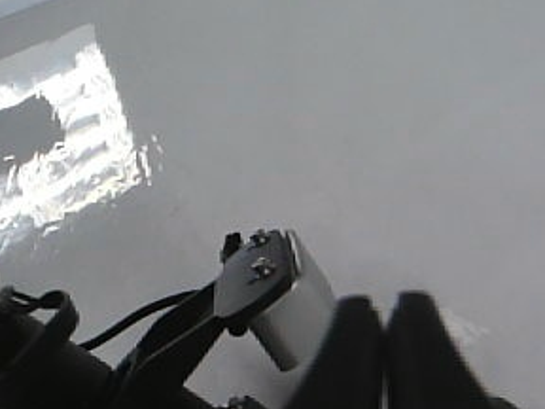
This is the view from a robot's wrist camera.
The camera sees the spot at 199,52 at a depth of 55 cm.
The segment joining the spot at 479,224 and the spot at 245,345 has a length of 13 cm.
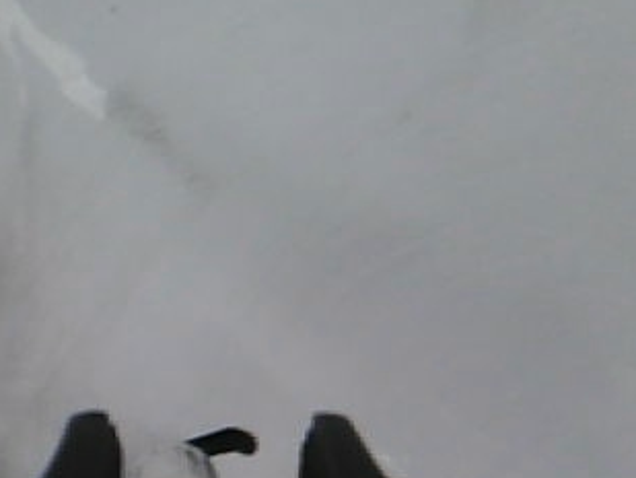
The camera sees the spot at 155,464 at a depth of 10 cm.
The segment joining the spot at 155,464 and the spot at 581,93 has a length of 11 cm.
